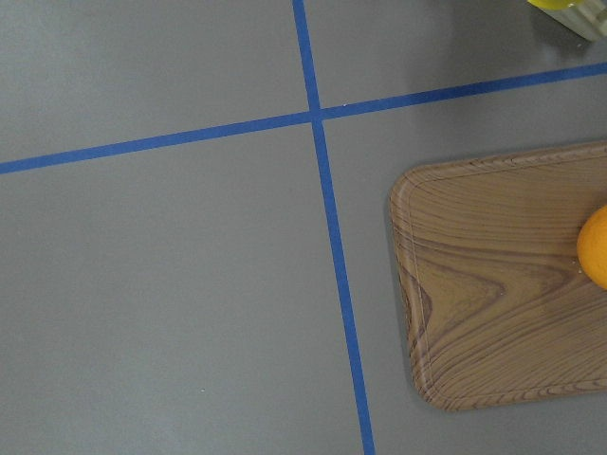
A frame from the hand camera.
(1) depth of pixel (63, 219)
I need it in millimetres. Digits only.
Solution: 406
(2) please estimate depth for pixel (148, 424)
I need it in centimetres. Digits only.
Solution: 41.2
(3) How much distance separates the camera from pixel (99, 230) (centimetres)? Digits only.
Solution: 40.6
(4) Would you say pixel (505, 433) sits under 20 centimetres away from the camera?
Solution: no
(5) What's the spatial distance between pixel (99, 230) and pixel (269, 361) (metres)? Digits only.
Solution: 0.198
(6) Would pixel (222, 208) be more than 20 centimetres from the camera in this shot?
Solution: yes
